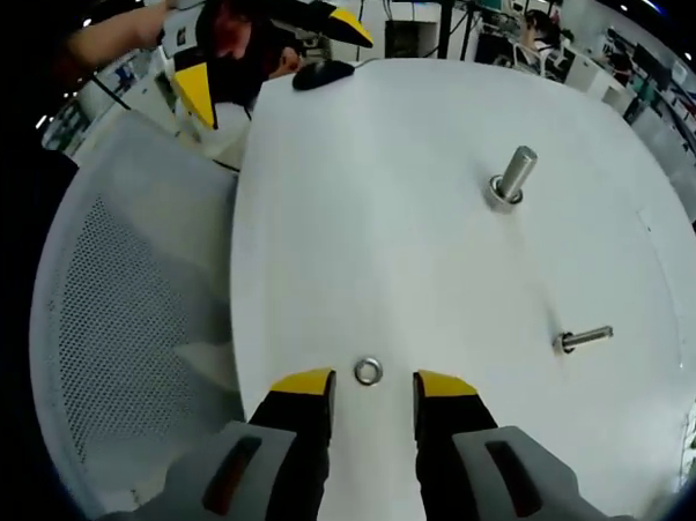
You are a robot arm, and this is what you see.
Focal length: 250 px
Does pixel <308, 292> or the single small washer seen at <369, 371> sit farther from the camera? pixel <308, 292>
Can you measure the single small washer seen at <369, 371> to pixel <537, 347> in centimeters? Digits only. 12.9
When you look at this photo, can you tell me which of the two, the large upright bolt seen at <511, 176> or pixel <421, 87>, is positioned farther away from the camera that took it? pixel <421, 87>
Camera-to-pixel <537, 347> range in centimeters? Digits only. 13.7
